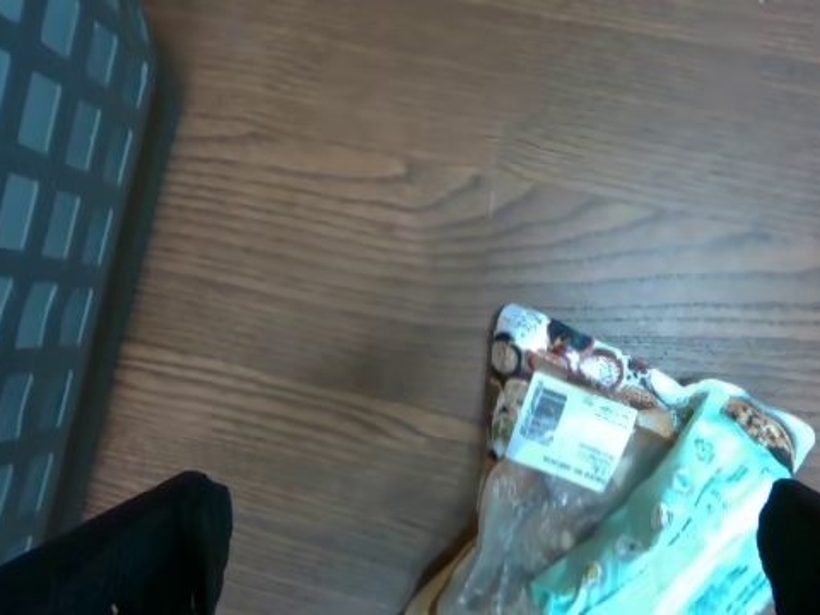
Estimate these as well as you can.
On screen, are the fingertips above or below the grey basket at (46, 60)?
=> Below
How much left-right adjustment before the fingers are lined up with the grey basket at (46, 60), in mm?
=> 152 mm to the left
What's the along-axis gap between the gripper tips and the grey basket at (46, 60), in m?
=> Approximately 0.14 m
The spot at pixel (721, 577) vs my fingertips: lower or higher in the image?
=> Lower
